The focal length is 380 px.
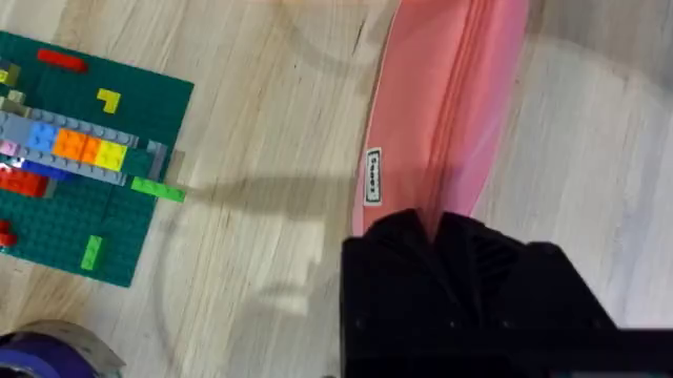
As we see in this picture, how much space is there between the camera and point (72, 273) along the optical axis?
0.28 metres

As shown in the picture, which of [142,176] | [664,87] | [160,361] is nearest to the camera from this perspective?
[142,176]

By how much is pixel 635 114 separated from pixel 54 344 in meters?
0.45

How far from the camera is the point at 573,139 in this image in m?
0.29

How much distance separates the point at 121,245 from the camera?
0.927 feet

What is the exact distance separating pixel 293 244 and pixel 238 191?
58 mm

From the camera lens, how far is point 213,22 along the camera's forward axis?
30.0 centimetres

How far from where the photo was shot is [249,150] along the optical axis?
0.29 meters

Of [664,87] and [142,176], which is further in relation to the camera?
[664,87]

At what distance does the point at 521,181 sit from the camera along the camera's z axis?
0.956ft

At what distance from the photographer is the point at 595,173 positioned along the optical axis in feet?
0.96

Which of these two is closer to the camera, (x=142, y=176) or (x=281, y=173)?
(x=142, y=176)

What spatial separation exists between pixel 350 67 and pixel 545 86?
152 mm

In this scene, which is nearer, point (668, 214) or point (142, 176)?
point (142, 176)

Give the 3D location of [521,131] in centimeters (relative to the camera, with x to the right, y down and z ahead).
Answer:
(14.4, -4.7, 29.4)

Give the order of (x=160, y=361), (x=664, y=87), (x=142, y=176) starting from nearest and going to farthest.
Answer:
1. (x=142, y=176)
2. (x=160, y=361)
3. (x=664, y=87)

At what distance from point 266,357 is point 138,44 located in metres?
0.26

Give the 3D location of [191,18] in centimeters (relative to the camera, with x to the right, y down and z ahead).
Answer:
(-11.1, -13.7, 30.0)

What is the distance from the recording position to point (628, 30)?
302mm

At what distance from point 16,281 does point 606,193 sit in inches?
17.56

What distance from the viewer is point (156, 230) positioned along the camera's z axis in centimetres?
28.6

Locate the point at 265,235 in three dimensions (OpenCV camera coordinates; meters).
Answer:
(-0.051, 0.032, 0.286)

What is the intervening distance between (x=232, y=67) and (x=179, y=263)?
15.4 centimetres
